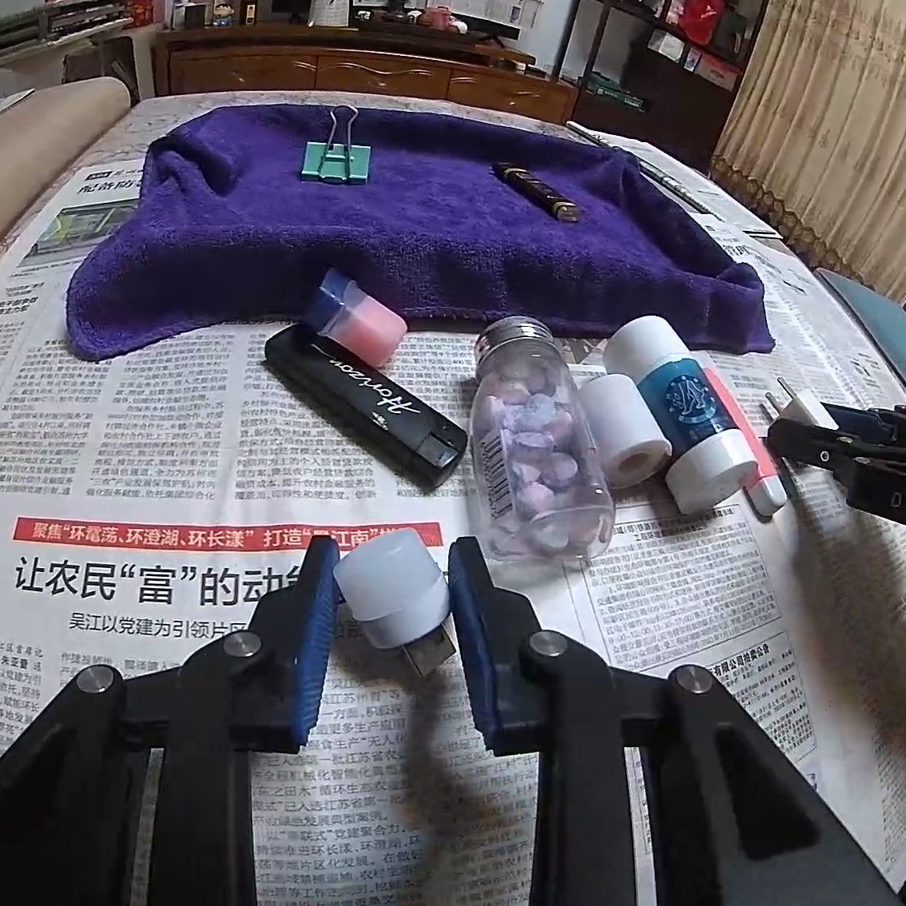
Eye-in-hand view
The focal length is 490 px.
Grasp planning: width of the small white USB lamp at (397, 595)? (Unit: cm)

2.1 cm

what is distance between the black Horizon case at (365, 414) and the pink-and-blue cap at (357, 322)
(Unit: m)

0.032 m

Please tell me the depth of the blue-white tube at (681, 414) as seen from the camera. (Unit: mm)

153 mm

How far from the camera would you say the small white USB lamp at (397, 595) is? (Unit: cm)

9.9 cm

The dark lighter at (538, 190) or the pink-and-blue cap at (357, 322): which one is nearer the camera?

The pink-and-blue cap

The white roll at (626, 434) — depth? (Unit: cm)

14.7 cm

